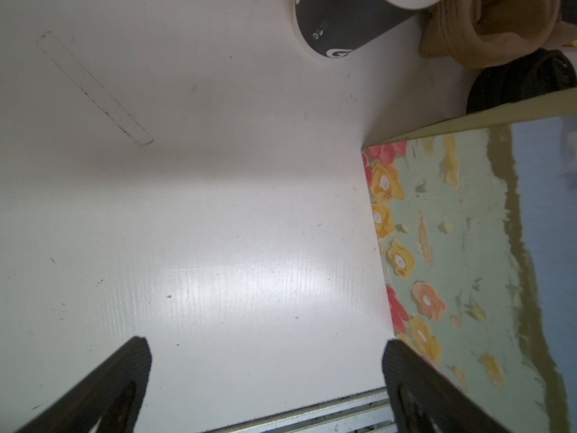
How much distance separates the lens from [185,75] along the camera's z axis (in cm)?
17.9

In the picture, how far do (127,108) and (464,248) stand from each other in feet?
0.834

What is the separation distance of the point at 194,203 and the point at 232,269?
0.064 meters

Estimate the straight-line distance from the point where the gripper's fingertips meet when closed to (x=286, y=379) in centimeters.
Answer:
18.9

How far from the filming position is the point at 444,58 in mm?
257

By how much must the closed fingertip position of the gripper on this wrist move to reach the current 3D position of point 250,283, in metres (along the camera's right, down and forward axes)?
(-0.028, 0.008, 0.127)

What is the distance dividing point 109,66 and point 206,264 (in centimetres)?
15.7

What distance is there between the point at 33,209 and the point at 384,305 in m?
0.328

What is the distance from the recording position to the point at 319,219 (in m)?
0.237

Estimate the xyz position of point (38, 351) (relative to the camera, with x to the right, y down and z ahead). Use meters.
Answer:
(-0.195, 0.099, 0.170)

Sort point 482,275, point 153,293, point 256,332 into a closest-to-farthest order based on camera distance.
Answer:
1. point 482,275
2. point 153,293
3. point 256,332

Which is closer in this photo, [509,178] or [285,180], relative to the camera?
[509,178]

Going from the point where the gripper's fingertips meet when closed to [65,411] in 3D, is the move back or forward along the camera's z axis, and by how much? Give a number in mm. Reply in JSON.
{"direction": "back", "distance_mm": 39}

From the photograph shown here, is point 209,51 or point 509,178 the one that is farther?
point 209,51

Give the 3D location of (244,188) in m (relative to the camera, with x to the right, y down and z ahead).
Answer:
(-0.039, -0.022, 0.207)

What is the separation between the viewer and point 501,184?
0.466 feet

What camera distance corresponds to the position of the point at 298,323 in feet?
0.807

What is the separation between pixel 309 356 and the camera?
25.6 cm

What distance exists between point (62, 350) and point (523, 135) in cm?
32.7

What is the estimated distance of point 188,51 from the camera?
0.177 m

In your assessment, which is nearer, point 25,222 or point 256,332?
point 25,222

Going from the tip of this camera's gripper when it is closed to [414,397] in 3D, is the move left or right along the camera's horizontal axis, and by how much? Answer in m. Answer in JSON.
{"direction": "right", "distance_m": 0.049}

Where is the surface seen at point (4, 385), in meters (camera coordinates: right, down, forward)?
(-0.219, 0.122, 0.166)

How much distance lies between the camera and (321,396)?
10.59 inches

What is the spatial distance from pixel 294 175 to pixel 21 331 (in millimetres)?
245

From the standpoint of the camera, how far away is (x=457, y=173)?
162 mm

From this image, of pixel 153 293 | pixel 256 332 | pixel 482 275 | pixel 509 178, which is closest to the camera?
pixel 509 178
